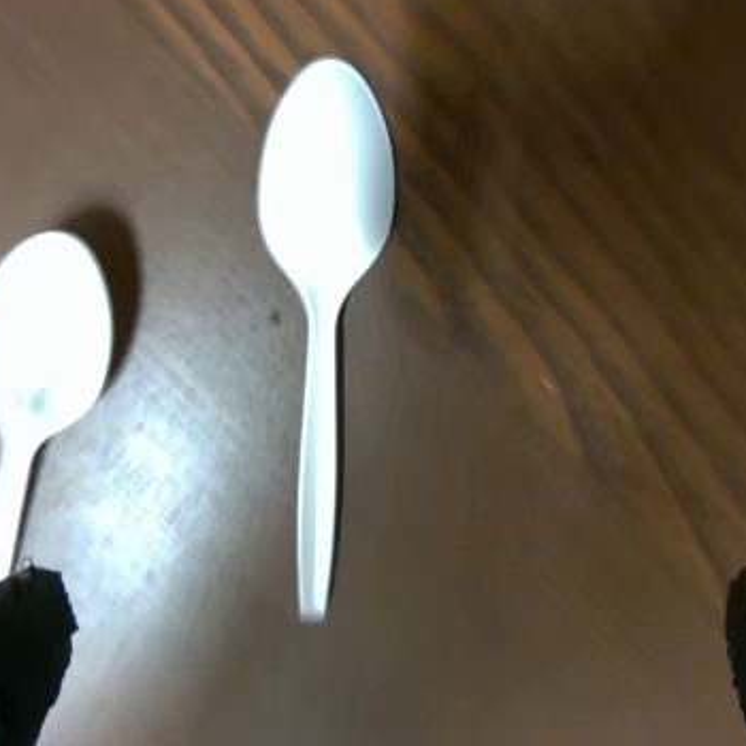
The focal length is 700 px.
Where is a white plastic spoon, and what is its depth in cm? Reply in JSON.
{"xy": [327, 173], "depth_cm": 19.1}
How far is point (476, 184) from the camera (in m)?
0.20
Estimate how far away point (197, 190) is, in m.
0.20
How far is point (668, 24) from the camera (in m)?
0.18
